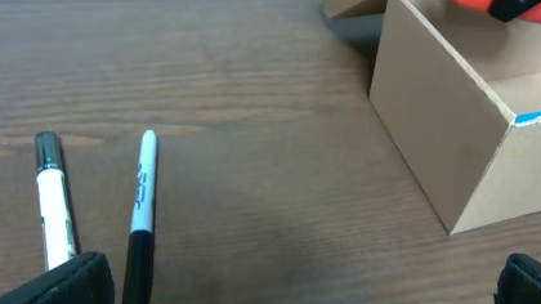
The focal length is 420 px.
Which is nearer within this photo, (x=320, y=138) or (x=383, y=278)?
(x=383, y=278)

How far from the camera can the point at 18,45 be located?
398mm

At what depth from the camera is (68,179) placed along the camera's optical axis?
11.49 inches

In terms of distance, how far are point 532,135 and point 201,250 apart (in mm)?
192

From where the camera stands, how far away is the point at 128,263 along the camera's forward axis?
242 mm

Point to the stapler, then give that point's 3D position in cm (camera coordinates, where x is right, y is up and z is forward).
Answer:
[523,0], at (15.1, 9.0, 23.3)

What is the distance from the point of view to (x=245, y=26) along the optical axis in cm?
42.2

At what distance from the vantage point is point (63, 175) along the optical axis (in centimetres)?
28.2

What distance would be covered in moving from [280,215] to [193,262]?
59 millimetres

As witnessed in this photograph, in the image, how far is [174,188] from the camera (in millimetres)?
285

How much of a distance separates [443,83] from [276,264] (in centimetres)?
14.2

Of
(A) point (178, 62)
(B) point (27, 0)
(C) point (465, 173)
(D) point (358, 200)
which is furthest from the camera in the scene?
(B) point (27, 0)

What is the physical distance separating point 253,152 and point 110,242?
10.9 cm

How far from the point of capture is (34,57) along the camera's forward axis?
38.7 cm

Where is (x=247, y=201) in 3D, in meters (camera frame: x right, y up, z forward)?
(-0.014, -0.032, 0.278)

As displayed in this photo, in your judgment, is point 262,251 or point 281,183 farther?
point 281,183

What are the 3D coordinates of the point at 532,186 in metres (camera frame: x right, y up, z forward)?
(0.157, -0.021, 0.240)

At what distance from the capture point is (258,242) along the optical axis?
0.257 meters
